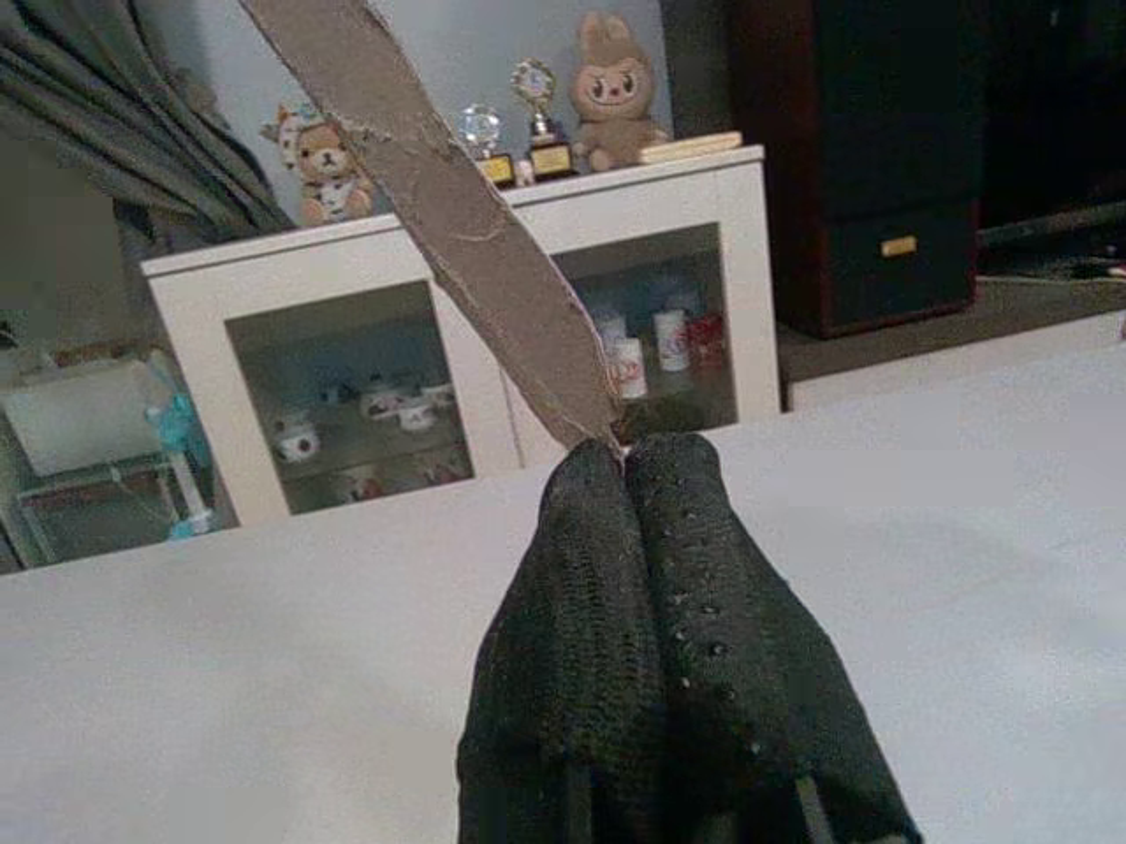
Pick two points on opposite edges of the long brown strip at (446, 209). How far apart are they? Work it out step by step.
Real size ~ 1.4 cm
Endpoints: (411, 234), (486, 182)
Size in the image = sqrt((486 - 411)**2 + (234 - 182)**2) = 91 px
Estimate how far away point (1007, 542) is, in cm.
35.3
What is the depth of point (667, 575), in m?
0.067
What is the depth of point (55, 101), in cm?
89.7
